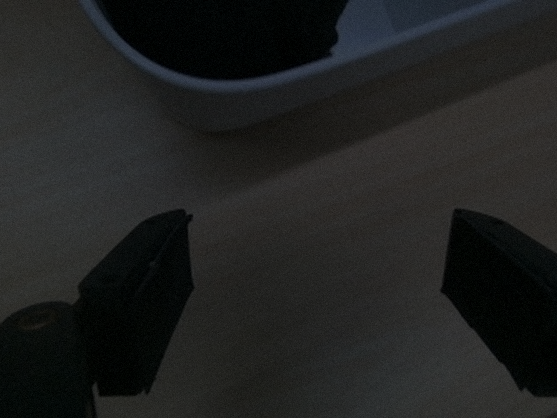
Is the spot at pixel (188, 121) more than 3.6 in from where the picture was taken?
Yes
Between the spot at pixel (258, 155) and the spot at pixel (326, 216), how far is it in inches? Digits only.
1.7
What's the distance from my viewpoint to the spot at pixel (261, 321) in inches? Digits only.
6.7
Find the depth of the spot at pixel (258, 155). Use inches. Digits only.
6.7
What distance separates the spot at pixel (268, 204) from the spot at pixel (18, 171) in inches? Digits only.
4.1
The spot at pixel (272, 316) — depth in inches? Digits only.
6.8
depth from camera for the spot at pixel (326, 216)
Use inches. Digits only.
7.0
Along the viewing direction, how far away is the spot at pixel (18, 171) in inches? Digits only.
5.9
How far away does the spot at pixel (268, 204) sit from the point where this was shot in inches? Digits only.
6.8
